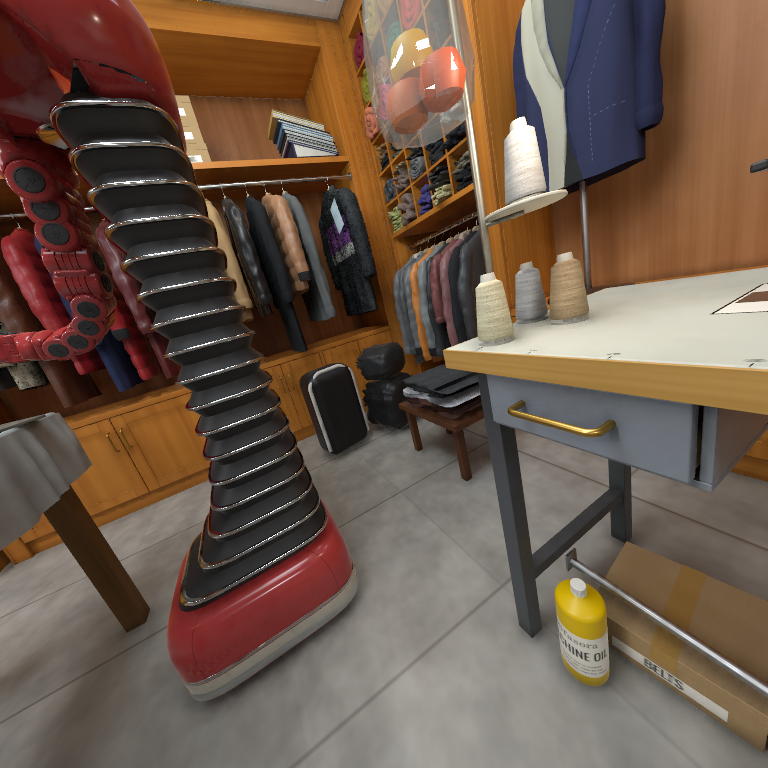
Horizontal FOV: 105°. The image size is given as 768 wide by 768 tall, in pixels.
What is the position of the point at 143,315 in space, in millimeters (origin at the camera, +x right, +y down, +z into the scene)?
(-1376, -392, 1682)

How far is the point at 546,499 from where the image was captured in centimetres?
113.7

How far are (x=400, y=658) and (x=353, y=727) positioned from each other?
162mm

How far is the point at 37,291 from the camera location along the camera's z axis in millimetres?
1481

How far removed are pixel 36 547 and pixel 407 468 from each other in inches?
85.33

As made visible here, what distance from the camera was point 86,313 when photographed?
82.9 centimetres

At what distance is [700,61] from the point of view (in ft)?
3.418

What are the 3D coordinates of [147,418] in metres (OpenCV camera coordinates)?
(-1.461, 0.213, 1.816)

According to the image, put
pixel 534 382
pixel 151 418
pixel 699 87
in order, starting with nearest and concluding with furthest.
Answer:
pixel 534 382 → pixel 699 87 → pixel 151 418

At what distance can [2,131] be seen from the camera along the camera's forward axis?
64.2cm

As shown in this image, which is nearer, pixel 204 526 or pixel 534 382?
pixel 534 382

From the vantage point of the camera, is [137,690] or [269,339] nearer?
[137,690]

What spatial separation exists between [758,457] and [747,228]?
82.6cm

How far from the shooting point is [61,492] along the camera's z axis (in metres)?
0.826

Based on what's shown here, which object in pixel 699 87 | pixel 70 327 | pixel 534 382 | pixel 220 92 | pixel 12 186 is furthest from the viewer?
pixel 220 92

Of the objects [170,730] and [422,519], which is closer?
[170,730]

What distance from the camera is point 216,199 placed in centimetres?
218.6

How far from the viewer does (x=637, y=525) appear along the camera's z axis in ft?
3.099

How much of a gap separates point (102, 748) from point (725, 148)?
2.641 metres

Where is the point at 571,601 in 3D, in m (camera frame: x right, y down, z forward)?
(0.382, 0.443, 0.599)

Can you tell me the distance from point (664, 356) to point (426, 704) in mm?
861

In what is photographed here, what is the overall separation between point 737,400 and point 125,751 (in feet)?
4.495

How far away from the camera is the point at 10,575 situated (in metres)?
1.547
